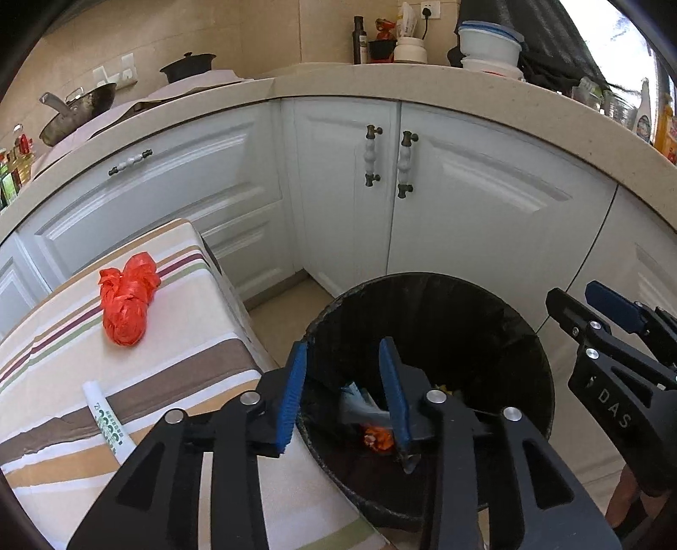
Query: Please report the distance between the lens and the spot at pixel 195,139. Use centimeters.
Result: Maybe 49 cm.
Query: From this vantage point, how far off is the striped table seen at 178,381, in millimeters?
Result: Close to 140 mm.
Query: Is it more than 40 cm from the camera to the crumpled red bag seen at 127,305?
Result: No
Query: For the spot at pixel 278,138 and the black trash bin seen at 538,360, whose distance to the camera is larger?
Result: I think the spot at pixel 278,138.
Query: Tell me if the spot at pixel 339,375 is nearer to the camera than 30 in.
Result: Yes
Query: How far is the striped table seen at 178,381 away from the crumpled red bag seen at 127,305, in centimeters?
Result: That's roughly 7 cm.
